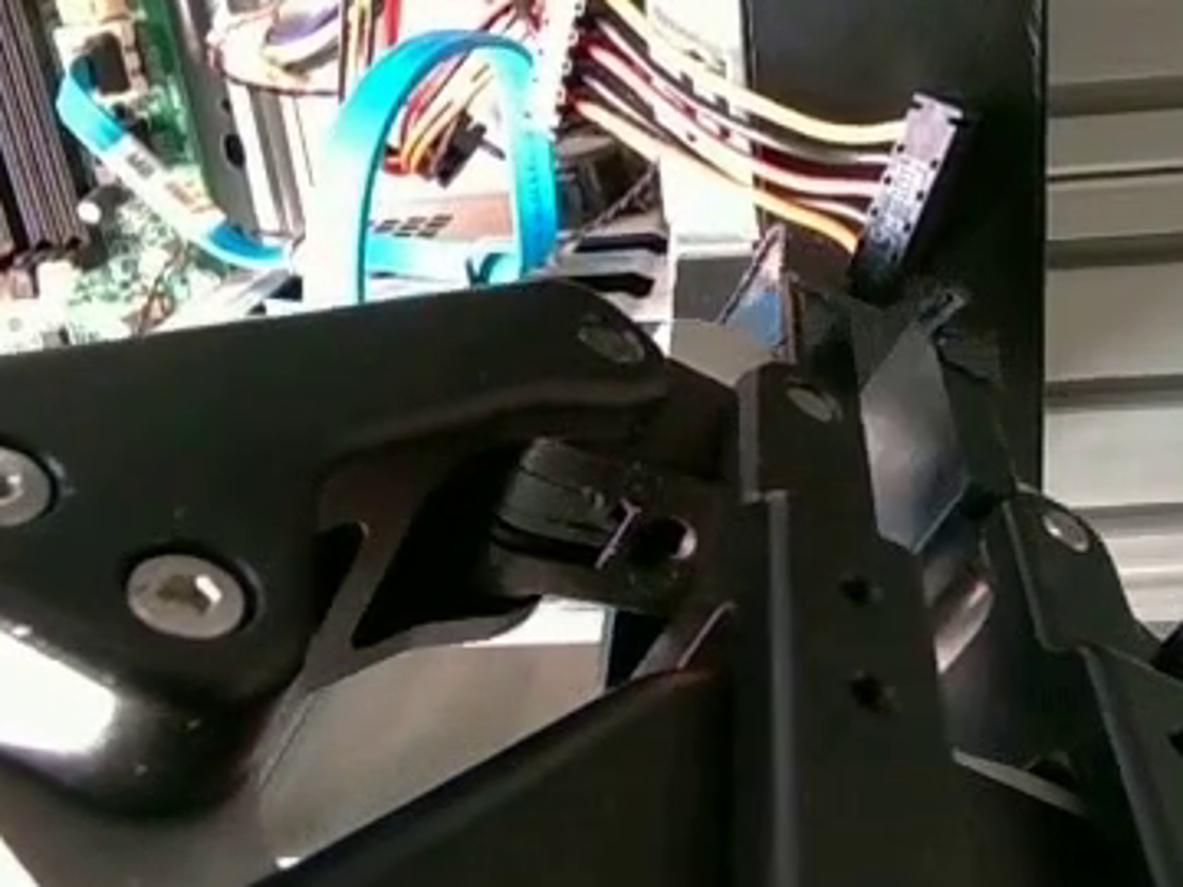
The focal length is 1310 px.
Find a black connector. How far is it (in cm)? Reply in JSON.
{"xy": [902, 211], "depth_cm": 15.5}
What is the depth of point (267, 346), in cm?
9.2
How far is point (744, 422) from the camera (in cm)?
12.0
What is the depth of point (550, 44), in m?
0.162
